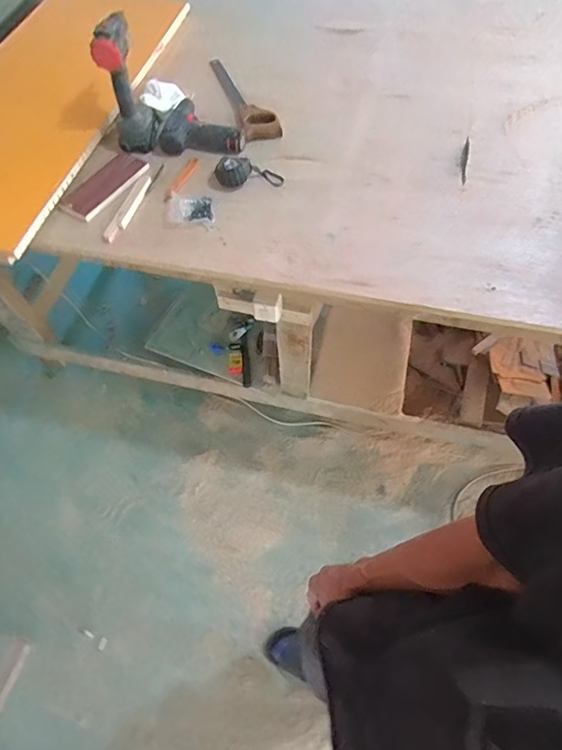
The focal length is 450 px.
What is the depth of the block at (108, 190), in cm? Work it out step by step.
Endpoints: (70, 215), (137, 157)
Physical size ≈ 19.4 cm
Size in pixels = √((137 − 70)² + (215 − 157)²) = 89 px
Depth = focal length × physical size / size in pixels = 450 × 19.4 / 89 = 98.1 cm
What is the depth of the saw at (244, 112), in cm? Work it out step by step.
Endpoints: (217, 58), (255, 141)
Physical size ≈ 22.6 cm
Size in pixels = √((255 − 217)² + (141 − 58)²) = 91 px
Depth = focal length × physical size / size in pixels = 450 × 22.6 / 91 = 111.8 cm
